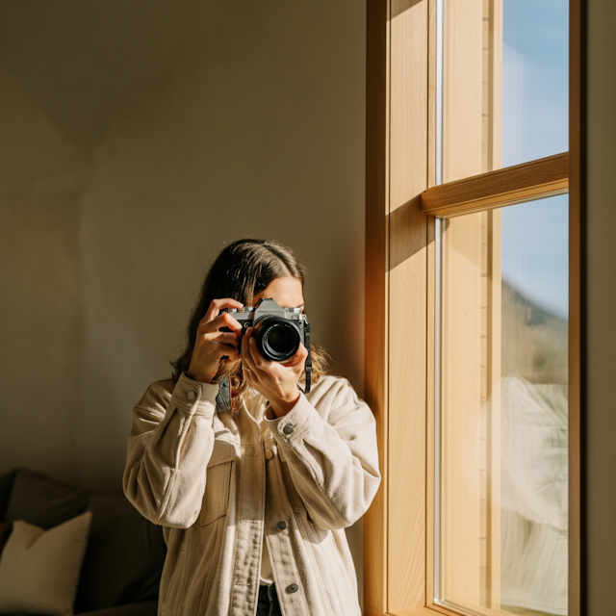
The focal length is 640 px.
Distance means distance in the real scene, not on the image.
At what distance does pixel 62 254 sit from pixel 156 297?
0.73 metres

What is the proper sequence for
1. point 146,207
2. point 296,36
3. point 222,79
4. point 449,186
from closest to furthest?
point 449,186 < point 296,36 < point 222,79 < point 146,207

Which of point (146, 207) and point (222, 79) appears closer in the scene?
point (222, 79)

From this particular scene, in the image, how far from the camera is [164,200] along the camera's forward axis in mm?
2270

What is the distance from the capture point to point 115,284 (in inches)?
101

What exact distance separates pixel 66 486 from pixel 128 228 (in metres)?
1.00

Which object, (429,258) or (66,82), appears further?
(66,82)

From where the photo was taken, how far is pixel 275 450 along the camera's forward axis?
1158 millimetres

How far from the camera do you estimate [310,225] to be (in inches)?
61.1

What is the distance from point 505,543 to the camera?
4.05 feet

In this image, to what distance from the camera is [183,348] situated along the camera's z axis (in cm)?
202

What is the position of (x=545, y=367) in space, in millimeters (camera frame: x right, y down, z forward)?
(428, 107, 1160)

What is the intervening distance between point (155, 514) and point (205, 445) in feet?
0.45

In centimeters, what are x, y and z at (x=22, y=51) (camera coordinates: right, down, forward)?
(-119, -107, 268)

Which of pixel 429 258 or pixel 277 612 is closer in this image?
pixel 277 612

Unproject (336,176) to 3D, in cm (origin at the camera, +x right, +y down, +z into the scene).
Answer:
(7, -30, 148)

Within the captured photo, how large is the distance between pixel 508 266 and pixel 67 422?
216 cm

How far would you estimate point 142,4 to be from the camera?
233 cm

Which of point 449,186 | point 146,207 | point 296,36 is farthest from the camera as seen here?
point 146,207

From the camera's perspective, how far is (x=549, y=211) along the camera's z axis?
1.15 m

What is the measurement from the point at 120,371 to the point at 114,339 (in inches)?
5.6

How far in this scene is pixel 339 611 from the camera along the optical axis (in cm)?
112

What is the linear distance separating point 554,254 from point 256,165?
3.04 feet
